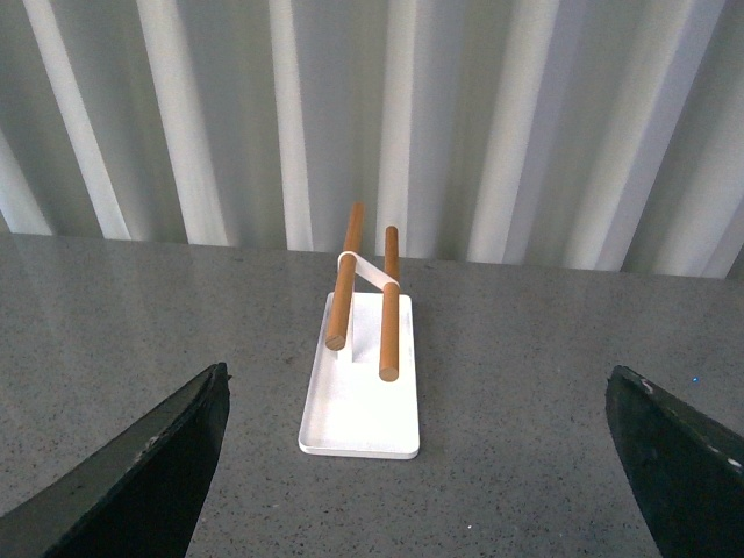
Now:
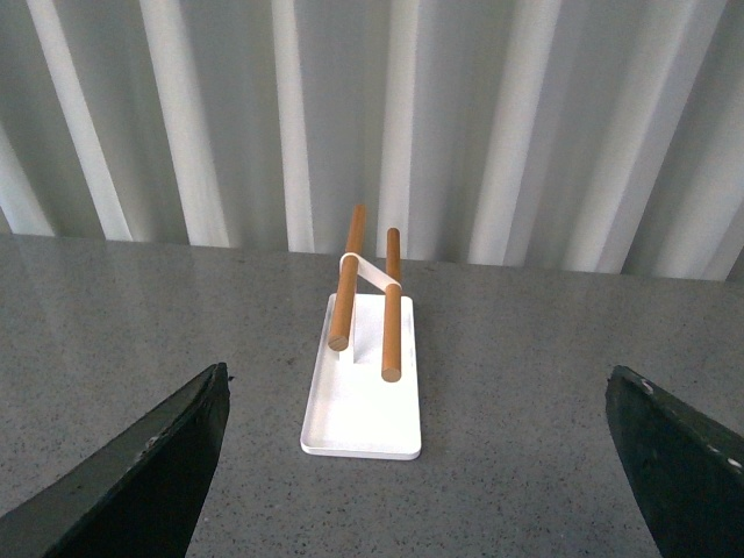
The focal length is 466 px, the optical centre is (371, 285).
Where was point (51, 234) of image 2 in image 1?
[49, 233]
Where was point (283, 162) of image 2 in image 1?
[281, 160]
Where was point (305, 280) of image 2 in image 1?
[303, 279]
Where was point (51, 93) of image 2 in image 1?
[48, 92]
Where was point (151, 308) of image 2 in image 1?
[149, 308]
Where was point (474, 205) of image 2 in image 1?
[473, 203]
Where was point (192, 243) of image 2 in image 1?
[190, 242]
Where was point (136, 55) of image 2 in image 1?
[133, 53]
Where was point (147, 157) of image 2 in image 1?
[145, 156]
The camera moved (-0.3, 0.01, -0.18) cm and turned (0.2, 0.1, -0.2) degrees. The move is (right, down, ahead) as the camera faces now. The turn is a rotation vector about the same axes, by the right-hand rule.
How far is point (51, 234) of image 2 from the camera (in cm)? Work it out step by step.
Match in image 1: (49, 233)
Lens distortion: small
Corrected for the turn = (49, 233) rotated by (-0.2, -0.1, 0.2) degrees = (48, 233)
Disparity in x = 48 - 51 = -3 px, too small to triangulate
Estimated depth: about 76.2 cm
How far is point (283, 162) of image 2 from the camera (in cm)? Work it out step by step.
Match in image 1: (281, 160)
Lens distortion: small
Corrected for the turn = (281, 160) rotated by (-0.2, -0.1, 0.2) degrees = (281, 161)
Disparity in x = 281 - 283 = -2 px, too small to triangulate
Estimated depth: about 67.1 cm
